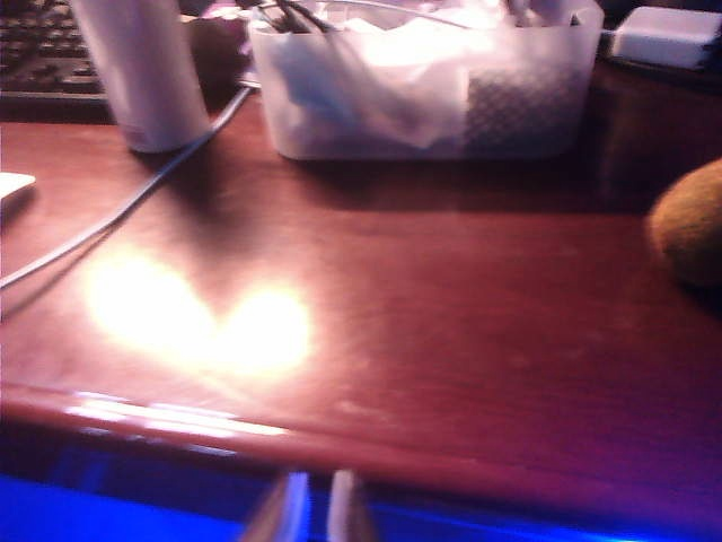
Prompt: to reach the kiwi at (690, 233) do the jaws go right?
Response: yes

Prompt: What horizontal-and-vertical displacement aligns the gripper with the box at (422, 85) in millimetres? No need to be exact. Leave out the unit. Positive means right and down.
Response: +39, -25

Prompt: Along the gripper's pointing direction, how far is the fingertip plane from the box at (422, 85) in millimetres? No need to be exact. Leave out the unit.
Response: 278

